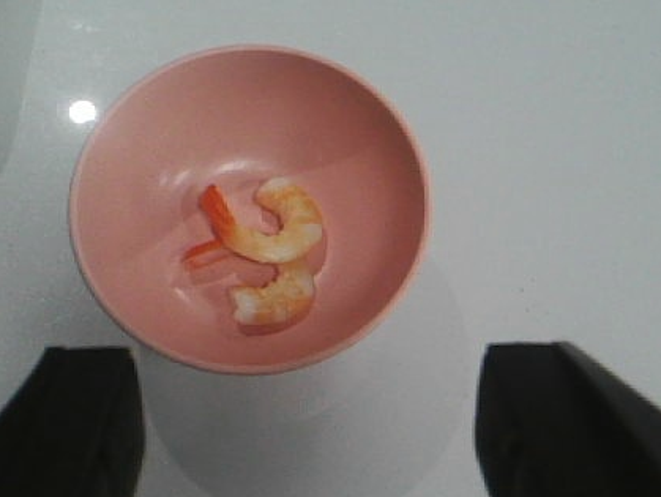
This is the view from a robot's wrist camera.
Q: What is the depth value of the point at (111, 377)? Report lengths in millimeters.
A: The camera is 103 millimeters from the point at (111, 377).
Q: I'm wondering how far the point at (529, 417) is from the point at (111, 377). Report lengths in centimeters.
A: I'd say 5.4 centimeters.
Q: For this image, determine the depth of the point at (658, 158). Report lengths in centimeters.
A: Roughly 37.3 centimeters.
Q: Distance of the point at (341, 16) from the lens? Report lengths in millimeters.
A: Looks like 393 millimeters.
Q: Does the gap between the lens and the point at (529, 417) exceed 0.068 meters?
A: Yes
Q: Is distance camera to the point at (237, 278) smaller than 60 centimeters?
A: Yes
